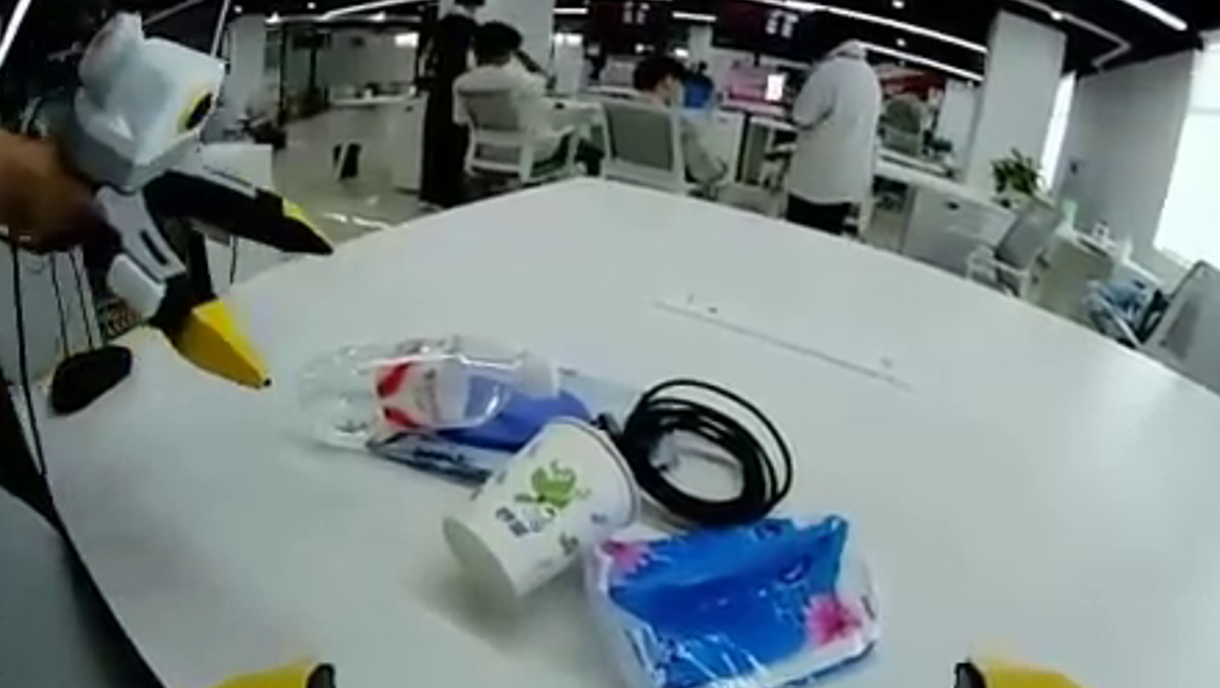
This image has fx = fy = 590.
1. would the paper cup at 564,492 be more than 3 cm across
Yes.
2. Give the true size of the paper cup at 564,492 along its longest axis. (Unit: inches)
About 3.7 in.
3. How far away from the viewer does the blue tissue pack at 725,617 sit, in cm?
About 26.4 cm.
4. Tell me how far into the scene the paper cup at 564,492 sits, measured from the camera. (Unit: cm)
About 27.3 cm.
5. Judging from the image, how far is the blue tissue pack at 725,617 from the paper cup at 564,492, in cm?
About 9.7 cm.
